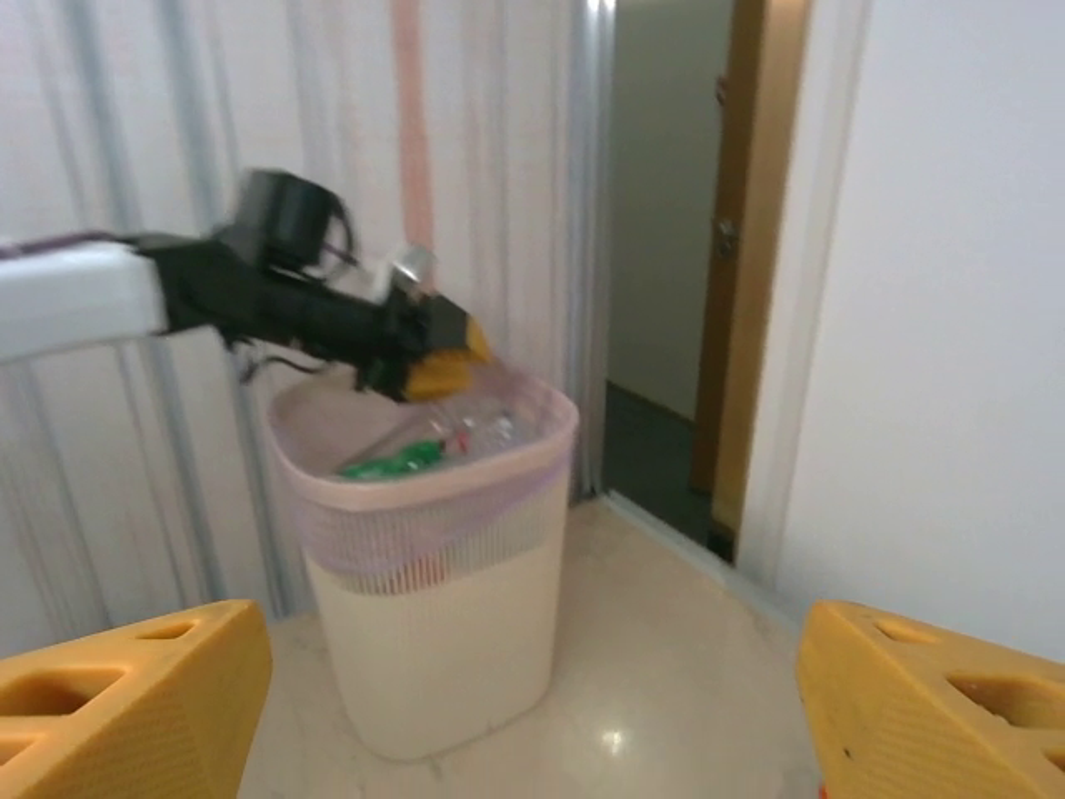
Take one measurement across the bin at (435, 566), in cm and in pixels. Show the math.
Real span ≈ 21.8 cm
Edge pixels: (311, 583), (565, 514)
Span in pixels = √((565 − 311)² + (583 − 514)²) = 263 px
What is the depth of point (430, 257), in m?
0.595
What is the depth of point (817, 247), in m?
0.715
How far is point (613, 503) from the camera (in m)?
0.991
